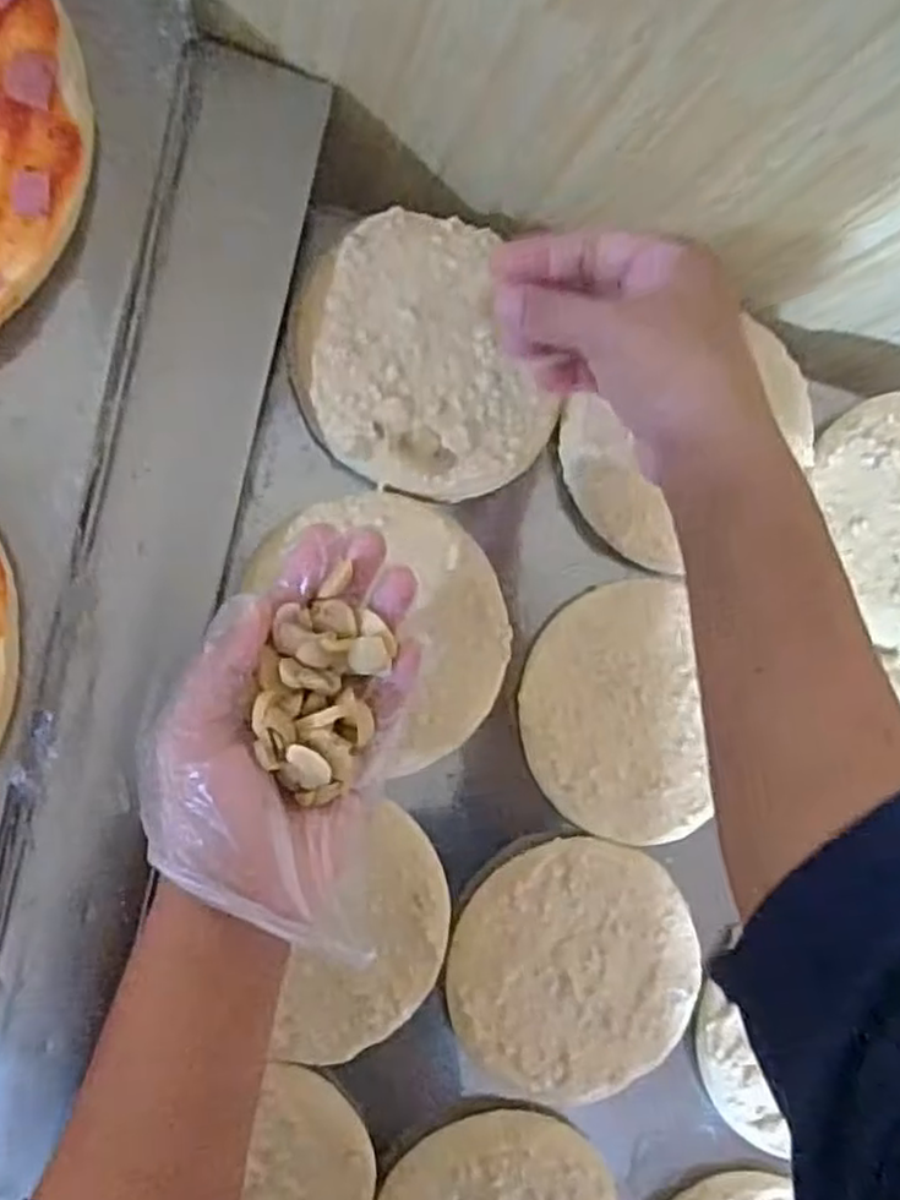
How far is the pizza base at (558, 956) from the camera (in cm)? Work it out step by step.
Endpoints: (570, 836), (570, 1108)
Actual span ≈ 15.3 cm
Span in the image = 1108 − 836 = 272 px
Focal length ≈ 880 px
Distance from the camera = focal length × actual span / span in the image = 880 × 15.3 / 272 = 49.5 cm
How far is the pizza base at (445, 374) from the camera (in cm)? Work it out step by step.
Endpoints: (427, 214), (427, 500)
Actual span ≈ 14.7 cm
Span in the image = 500 − 214 = 286 px
Distance from the camera = focal length × actual span / span in the image = 880 × 14.7 / 286 = 45.2 cm
